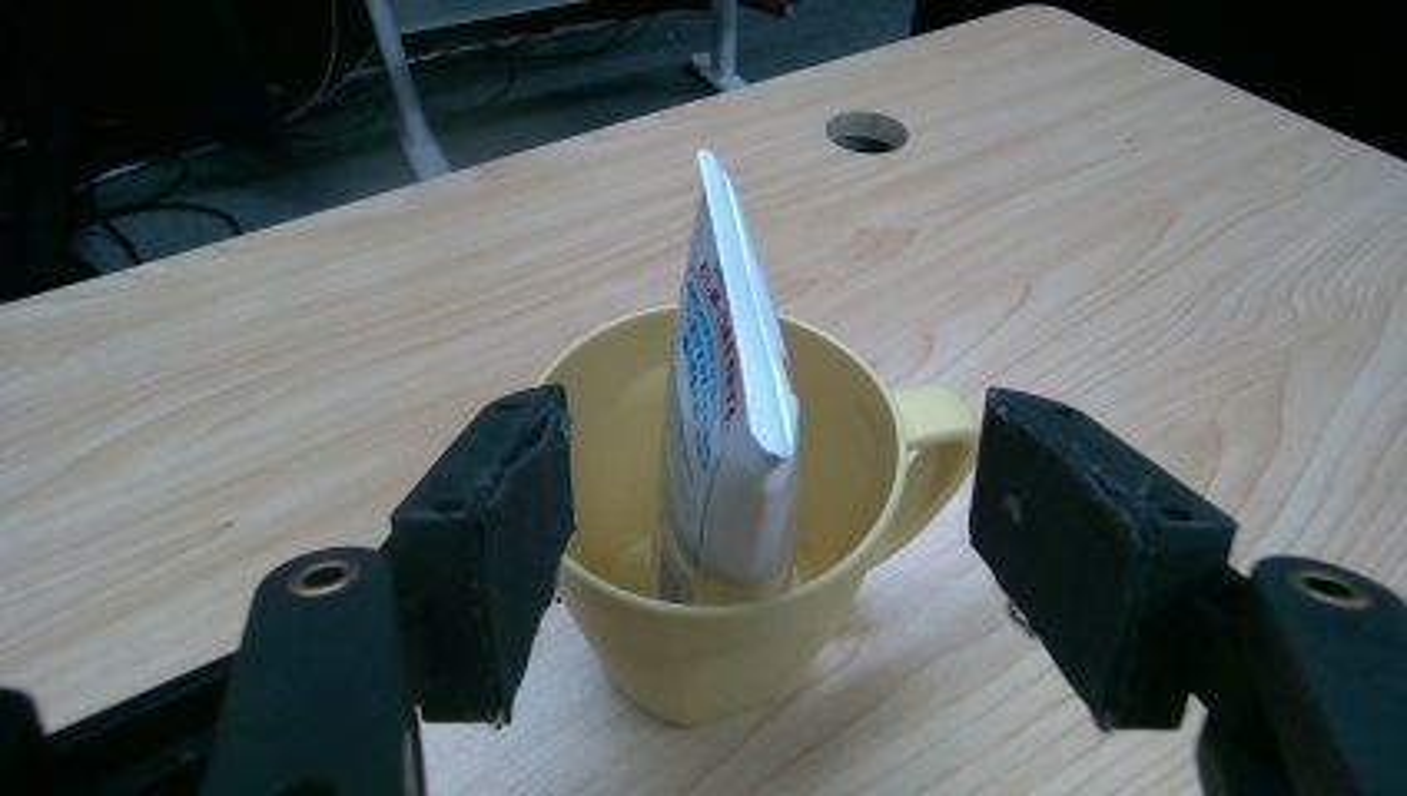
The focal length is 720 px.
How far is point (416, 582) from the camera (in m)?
0.071
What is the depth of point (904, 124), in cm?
44.4
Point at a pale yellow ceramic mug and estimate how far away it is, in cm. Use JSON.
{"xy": [705, 661], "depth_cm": 15.5}
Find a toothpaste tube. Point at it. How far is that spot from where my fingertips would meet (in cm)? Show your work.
Where the fingertips would meet: pixel (765, 446), depth ~ 11.4 cm
Toothpaste tube: pixel (731, 399), depth ~ 10.0 cm
Forward = object depth - fingertip depth = 10.0 - 11.4 = -1.4 cm
Right of the fingertips ~ -0.6 cm
Down from the fingertips ~ -0.7 cm
Total distance = sqrt(forward**2 + right**2 + down**2) = sqrt((-1.4)**2 + (-0.6)**2 + (-0.7)**2) = 1.7 cm
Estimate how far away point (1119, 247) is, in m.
0.368
